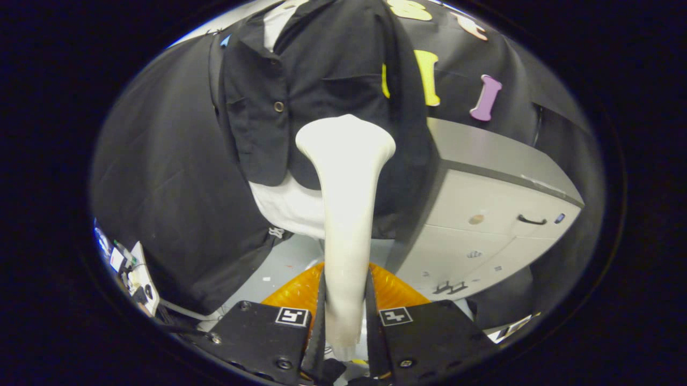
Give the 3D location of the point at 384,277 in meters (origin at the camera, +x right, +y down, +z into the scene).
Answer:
(0.026, 0.068, 0.110)

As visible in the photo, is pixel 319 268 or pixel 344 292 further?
pixel 319 268

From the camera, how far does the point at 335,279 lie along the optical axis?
0.106 m

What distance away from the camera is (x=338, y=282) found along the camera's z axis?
0.342ft

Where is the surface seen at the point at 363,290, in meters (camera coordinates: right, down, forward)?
(0.010, 0.076, 0.104)

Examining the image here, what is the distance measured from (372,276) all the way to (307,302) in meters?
0.052

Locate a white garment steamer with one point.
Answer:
(346,214)

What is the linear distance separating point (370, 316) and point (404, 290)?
0.111 ft

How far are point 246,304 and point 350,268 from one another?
0.074m

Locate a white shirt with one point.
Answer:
(284,206)

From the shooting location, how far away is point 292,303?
2.97 inches

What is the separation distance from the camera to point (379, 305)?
7.8cm

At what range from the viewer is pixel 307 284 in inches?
3.95

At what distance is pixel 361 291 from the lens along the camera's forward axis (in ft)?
0.335

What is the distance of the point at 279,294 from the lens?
0.270 feet

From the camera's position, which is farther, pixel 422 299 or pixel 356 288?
pixel 356 288

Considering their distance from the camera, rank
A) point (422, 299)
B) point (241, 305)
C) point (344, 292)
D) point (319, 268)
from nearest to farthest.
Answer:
1. point (241, 305)
2. point (422, 299)
3. point (344, 292)
4. point (319, 268)

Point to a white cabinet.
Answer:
(483, 214)

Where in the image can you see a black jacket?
[316, 81]

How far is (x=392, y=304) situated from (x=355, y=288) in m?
0.032

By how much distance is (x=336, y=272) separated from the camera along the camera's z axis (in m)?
0.109
